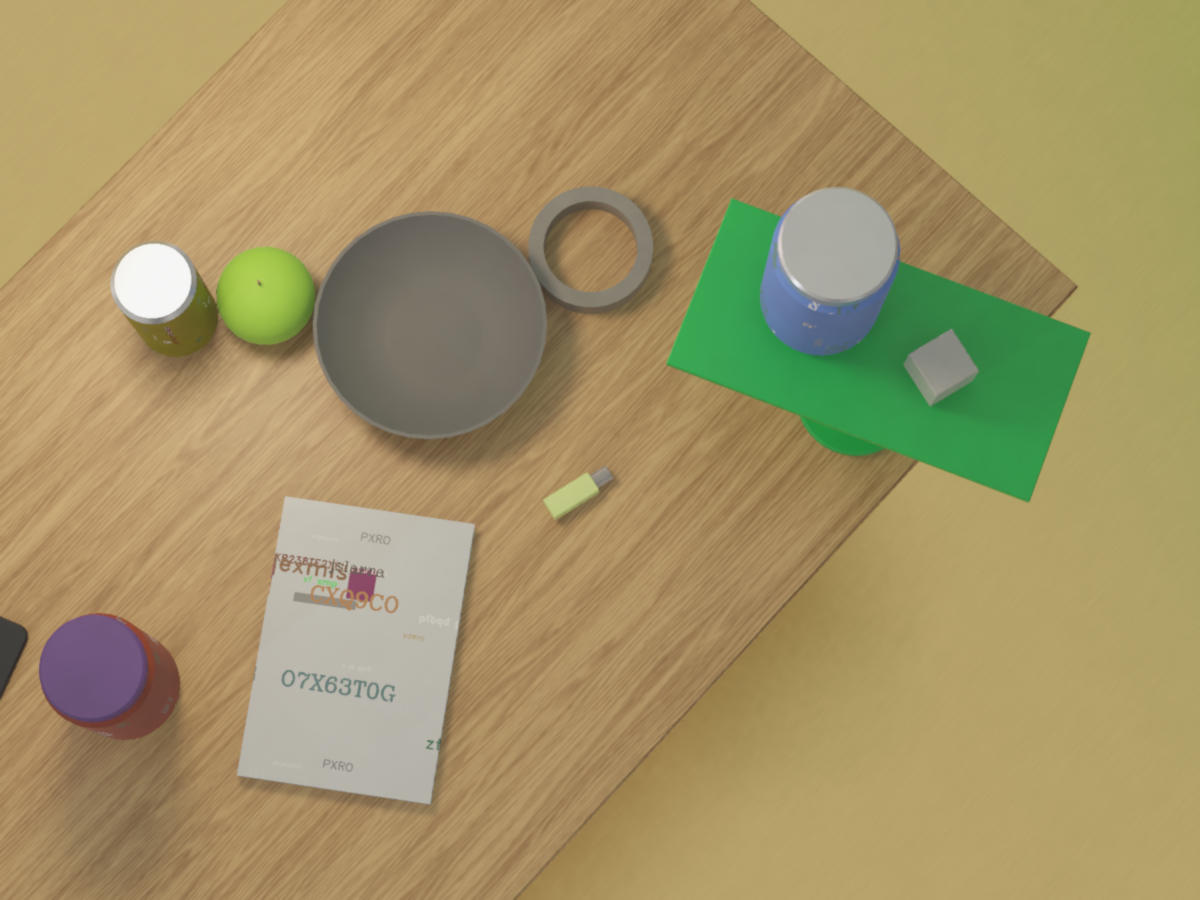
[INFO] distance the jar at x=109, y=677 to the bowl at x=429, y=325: 0.4 metres.
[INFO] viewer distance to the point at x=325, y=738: 2.0 metres.
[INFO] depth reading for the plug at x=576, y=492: 2.0 metres.
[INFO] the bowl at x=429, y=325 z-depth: 2.1 metres.
